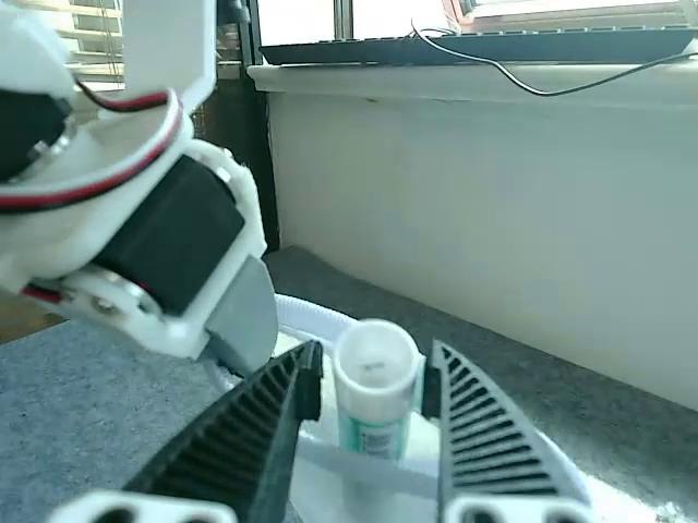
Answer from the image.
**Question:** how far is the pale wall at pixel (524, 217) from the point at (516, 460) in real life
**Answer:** ~421 millimetres

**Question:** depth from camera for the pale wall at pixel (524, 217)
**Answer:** ~478 millimetres

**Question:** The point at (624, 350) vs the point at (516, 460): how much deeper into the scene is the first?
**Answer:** ~359 millimetres

